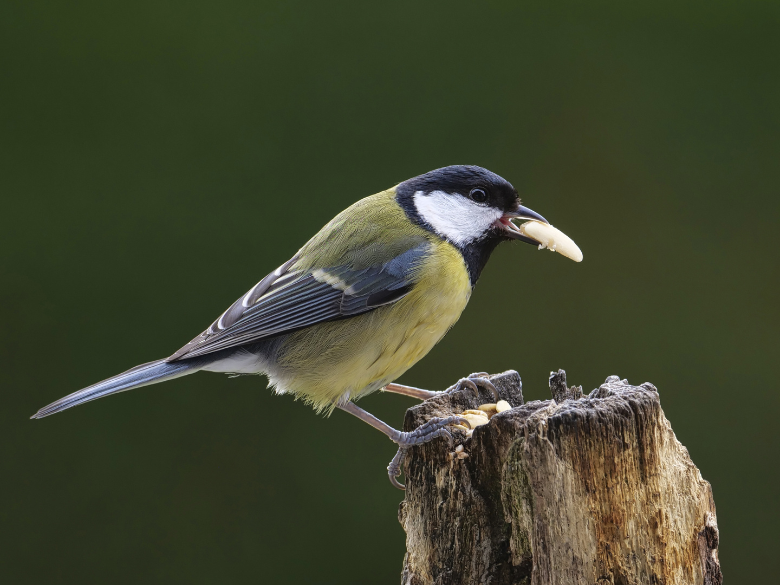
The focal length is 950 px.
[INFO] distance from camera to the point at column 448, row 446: 0.19 meters
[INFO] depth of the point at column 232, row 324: 0.23 meters
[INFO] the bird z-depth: 0.23 meters
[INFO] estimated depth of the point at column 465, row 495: 0.18 meters
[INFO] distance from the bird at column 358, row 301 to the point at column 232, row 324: 0.03 meters
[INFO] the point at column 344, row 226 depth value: 0.24 meters
